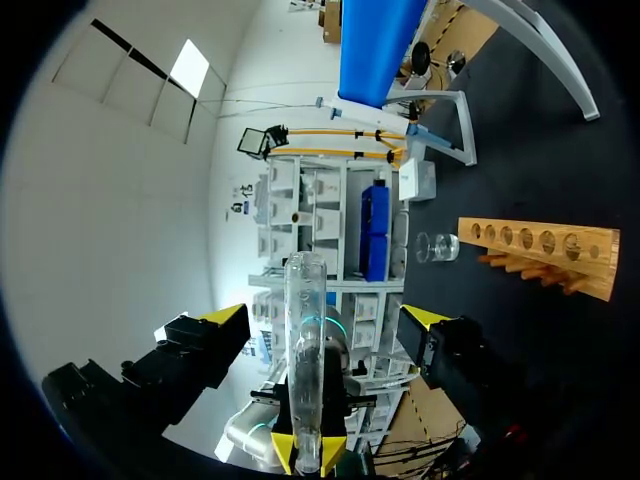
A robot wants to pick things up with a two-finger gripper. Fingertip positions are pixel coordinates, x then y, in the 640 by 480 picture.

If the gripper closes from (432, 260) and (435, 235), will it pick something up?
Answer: No

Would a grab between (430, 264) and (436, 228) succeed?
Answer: Yes

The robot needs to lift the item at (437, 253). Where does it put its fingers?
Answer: [[432, 266], [433, 228]]

